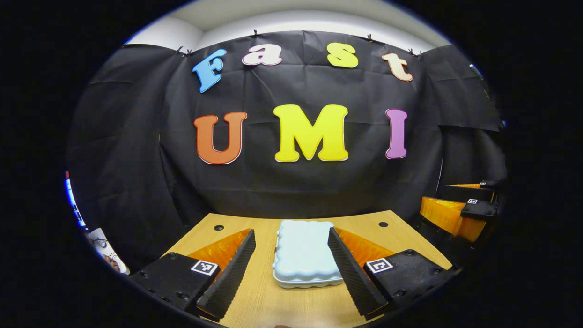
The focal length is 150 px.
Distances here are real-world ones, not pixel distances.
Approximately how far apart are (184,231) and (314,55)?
1.411m

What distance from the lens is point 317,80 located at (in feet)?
1.978

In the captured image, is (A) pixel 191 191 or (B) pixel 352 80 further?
(A) pixel 191 191

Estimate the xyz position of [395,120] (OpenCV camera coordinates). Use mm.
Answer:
(528, -258, 600)

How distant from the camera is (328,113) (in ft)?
2.031

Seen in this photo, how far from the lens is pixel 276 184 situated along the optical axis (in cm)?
67.3

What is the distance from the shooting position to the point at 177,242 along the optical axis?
16.05 inches

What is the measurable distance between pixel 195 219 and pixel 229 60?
108.1 centimetres

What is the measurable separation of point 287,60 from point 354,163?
0.672m

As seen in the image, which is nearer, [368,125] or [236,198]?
[368,125]

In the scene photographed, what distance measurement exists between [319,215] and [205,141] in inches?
28.25

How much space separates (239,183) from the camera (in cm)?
68.3

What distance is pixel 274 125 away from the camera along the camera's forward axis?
643 mm

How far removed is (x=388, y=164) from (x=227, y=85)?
0.944m

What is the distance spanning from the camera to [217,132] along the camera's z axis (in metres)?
0.665

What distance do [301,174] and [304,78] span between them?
0.520 m

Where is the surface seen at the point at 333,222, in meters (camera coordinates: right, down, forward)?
(0.201, 0.322, 0.653)

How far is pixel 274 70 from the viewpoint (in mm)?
604

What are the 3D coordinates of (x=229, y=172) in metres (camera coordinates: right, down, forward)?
(-0.297, 0.043, 0.677)

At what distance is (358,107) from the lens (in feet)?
2.000

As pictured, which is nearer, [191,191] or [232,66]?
[232,66]
